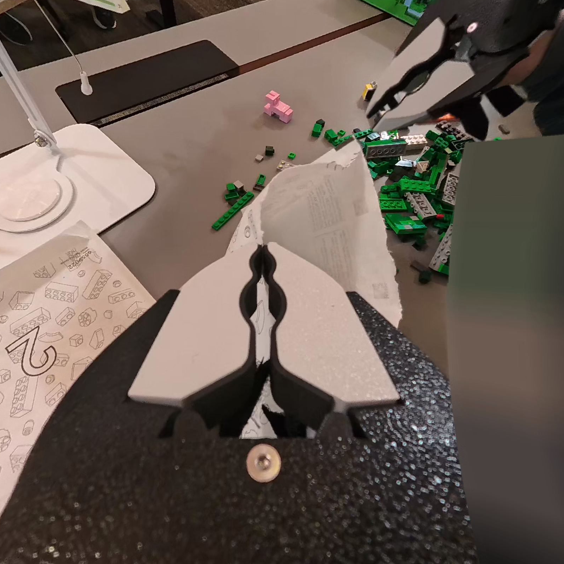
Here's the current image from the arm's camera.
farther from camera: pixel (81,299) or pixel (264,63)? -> pixel (264,63)
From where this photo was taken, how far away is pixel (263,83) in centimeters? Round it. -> 41
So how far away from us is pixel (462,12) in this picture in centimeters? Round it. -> 24
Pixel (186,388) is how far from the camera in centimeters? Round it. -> 7
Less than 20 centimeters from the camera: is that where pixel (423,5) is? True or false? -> false
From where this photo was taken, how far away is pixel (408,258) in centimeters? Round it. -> 31
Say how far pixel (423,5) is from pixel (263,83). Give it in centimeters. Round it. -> 34
